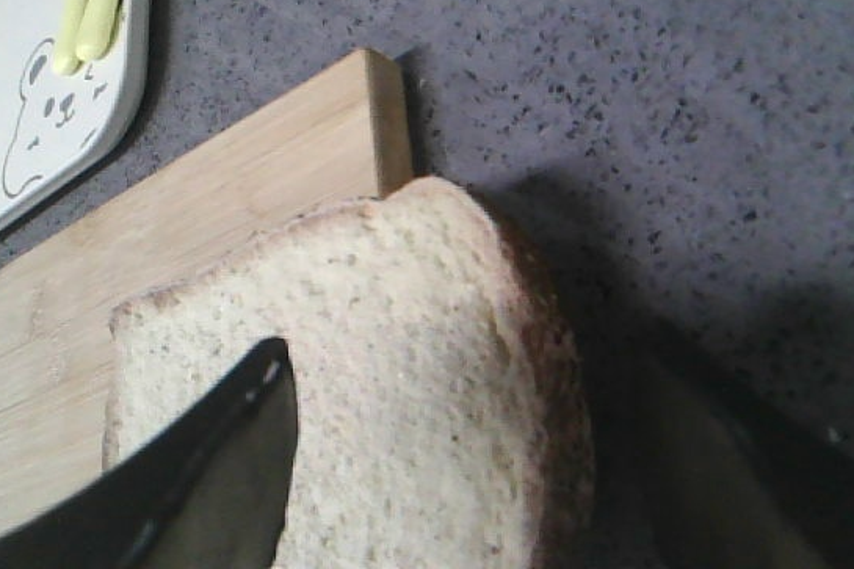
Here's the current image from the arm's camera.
<question>What forward advance puts the fingertips level with the white tray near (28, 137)?
[A] 56.2cm
[B] 26.9cm</question>
<answer>B</answer>
<question>Looking at the image, is the white tray situated on the gripper's left or right?
[A] right
[B] left</question>
<answer>B</answer>
